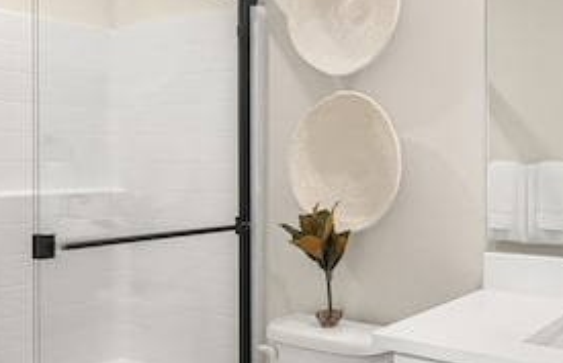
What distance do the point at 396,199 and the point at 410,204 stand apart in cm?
5

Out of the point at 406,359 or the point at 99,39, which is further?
the point at 99,39

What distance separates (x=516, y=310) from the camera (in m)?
1.58

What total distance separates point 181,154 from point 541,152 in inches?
46.3

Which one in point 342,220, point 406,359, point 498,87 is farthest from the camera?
point 342,220

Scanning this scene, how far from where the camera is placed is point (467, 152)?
6.16 feet

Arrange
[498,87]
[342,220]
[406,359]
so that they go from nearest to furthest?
[406,359], [498,87], [342,220]

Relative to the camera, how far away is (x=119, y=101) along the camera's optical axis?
213 centimetres

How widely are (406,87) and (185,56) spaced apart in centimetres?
76

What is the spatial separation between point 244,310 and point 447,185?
91cm

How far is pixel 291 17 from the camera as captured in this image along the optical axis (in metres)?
2.23

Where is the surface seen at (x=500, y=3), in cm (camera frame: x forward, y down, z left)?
(178, -50, -62)

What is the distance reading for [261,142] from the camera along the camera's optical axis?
7.96 ft

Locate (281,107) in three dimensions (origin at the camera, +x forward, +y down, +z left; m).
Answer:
(2.38, -0.26, -0.01)

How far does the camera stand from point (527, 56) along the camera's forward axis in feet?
5.68

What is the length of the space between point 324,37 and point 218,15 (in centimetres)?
41

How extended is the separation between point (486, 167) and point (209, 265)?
3.40 feet

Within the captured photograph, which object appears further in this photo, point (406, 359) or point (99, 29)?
point (99, 29)

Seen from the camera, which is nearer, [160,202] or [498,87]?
[498,87]

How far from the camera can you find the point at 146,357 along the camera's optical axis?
7.40 ft

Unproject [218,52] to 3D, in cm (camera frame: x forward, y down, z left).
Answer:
(236, -45, 21)

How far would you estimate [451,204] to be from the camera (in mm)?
1919

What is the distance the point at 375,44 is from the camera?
2.05 metres
